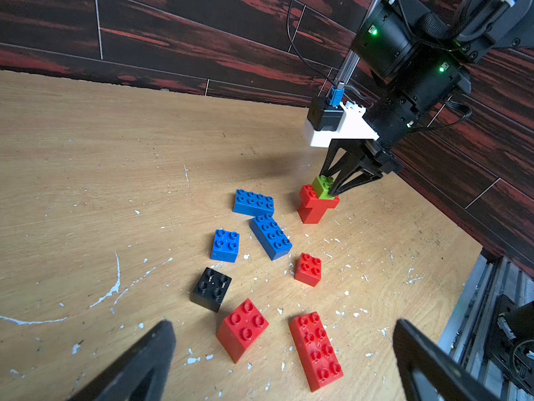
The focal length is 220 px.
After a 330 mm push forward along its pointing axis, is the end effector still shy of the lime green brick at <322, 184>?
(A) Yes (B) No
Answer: B
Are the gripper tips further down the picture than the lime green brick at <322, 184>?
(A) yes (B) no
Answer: A
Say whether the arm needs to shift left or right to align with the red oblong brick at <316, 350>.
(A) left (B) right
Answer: B
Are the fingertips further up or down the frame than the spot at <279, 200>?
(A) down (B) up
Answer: A
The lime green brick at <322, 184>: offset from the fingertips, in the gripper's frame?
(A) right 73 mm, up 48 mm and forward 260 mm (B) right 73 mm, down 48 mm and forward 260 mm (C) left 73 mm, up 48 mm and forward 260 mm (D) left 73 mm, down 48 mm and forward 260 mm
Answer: B
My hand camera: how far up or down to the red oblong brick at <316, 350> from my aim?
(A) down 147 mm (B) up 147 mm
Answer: A
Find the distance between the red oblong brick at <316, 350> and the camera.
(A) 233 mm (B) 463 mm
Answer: A
